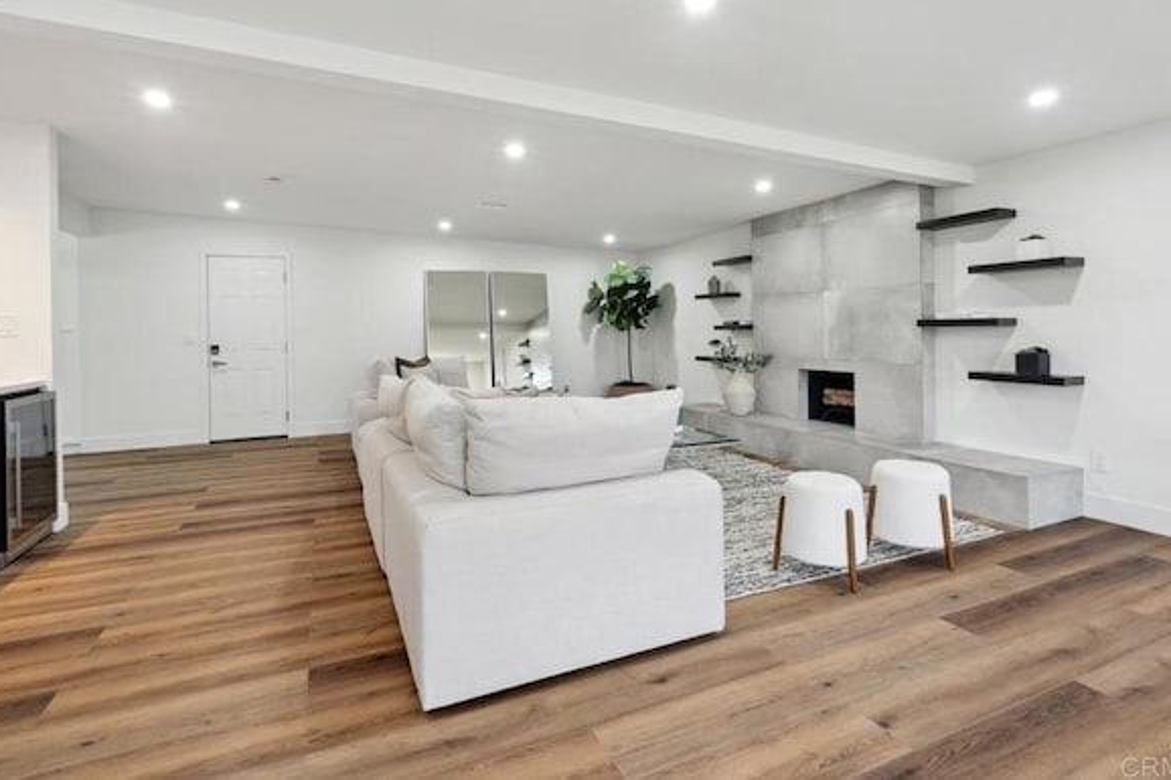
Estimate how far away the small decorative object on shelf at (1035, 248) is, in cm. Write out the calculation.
Edges: (1015, 247), (1051, 247)
True size ≈ 23.9 cm
Size in pixels = 1051 − 1015 = 36 px
Focal length ≈ 580 px
Depth = focal length × true size / size in pixels = 580 × 23.9 / 36 = 385.1 cm
